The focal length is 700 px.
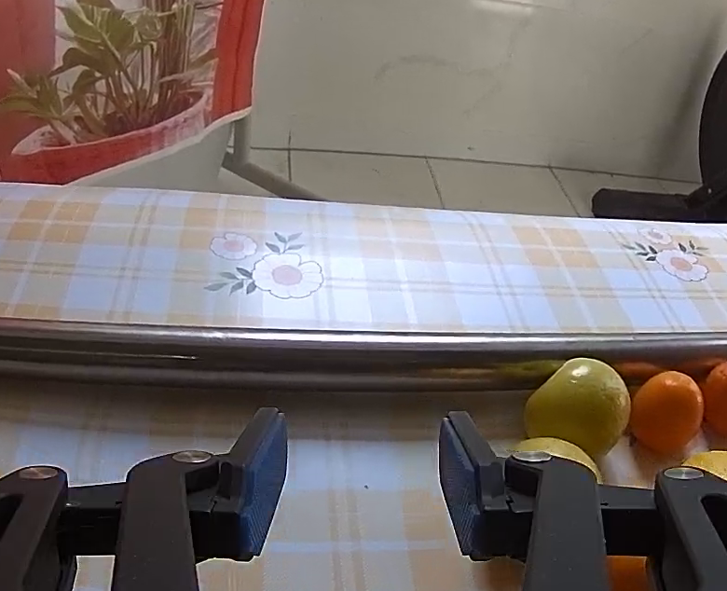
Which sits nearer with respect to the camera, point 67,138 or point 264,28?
point 67,138

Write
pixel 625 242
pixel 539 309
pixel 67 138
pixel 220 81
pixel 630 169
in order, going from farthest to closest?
pixel 630 169 → pixel 220 81 → pixel 67 138 → pixel 625 242 → pixel 539 309

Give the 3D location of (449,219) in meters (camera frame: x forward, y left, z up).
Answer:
(0.456, -0.057, 0.050)

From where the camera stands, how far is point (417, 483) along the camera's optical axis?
0.949 ft

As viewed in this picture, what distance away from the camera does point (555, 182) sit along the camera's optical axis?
4.981ft

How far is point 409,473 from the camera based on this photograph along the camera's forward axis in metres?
0.292

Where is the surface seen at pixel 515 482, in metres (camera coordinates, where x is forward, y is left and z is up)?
(0.109, -0.025, -0.030)

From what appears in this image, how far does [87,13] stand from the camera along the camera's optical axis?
2.680 feet

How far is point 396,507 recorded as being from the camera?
0.279 metres

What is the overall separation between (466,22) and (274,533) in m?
1.270

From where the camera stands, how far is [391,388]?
12.45 inches

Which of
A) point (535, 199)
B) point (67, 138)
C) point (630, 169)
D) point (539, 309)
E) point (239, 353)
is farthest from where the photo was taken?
point (630, 169)

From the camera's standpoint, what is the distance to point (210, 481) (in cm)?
10.7

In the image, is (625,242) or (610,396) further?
(625,242)

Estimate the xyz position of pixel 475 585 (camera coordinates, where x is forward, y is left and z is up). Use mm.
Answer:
(254, -44, -113)

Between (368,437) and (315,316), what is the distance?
8.2cm

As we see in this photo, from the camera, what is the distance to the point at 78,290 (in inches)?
13.81

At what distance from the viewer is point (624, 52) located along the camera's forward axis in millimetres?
1403

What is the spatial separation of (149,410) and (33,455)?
0.056 meters

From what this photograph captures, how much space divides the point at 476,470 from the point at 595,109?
153.2 centimetres

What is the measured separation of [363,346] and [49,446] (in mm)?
145

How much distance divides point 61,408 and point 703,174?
143.0cm

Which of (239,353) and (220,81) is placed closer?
(239,353)
